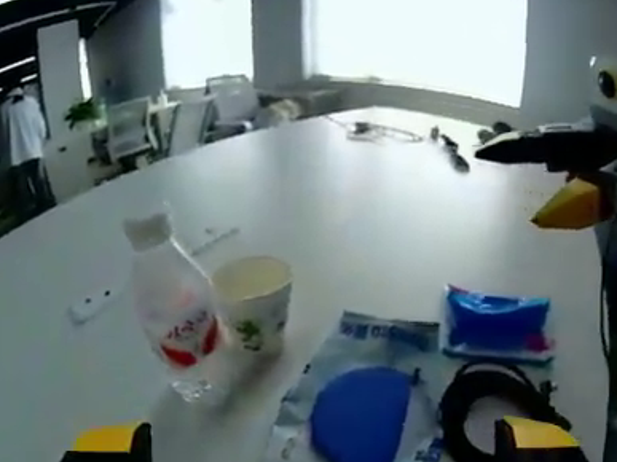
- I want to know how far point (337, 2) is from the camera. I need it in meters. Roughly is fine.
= 2.27
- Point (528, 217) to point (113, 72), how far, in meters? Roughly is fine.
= 6.00
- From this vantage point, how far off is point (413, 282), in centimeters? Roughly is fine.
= 41
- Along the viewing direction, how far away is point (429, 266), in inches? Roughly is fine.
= 17
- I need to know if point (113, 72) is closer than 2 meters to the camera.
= no
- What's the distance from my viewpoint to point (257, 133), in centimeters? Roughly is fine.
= 126
